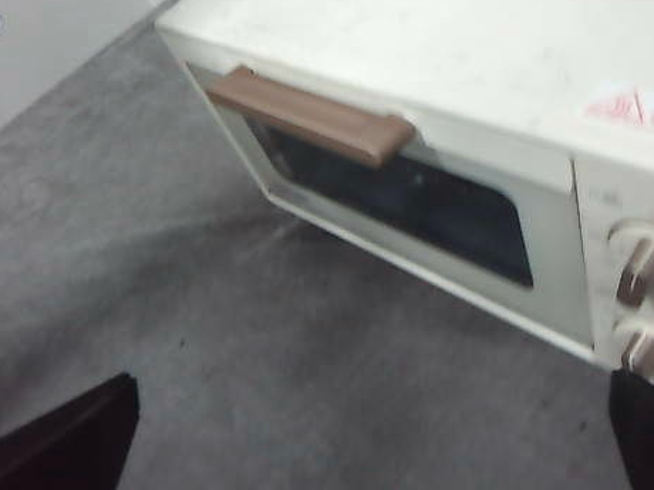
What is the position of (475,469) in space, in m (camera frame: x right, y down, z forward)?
(0.087, 0.132, 0.372)

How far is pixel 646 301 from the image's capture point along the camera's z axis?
274 mm

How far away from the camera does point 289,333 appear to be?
483 millimetres

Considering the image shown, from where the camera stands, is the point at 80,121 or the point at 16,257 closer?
the point at 16,257

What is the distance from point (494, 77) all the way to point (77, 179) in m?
0.558

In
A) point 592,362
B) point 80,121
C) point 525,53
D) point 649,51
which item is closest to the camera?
point 649,51

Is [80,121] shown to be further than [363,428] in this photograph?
Yes

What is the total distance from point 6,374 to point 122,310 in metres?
0.109

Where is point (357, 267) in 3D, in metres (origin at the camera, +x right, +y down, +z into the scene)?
(0.024, 0.018, 0.499)

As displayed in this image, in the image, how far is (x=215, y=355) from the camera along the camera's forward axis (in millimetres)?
494

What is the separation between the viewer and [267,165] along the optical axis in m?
0.500

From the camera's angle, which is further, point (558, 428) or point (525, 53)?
point (558, 428)

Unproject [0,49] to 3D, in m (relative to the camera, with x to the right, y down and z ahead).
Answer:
(-0.698, -0.422, 1.432)

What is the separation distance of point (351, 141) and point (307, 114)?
0.123 ft

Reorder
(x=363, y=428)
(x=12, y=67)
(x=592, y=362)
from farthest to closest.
(x=12, y=67), (x=363, y=428), (x=592, y=362)

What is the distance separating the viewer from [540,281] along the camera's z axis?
334mm

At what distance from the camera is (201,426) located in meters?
0.460

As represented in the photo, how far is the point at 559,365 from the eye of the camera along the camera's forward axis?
392mm

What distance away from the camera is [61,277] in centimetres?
61.7

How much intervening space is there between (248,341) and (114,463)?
0.378m

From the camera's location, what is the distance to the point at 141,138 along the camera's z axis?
0.718 metres

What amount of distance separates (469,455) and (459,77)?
22.5 centimetres

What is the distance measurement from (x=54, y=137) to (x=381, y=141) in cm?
60.8
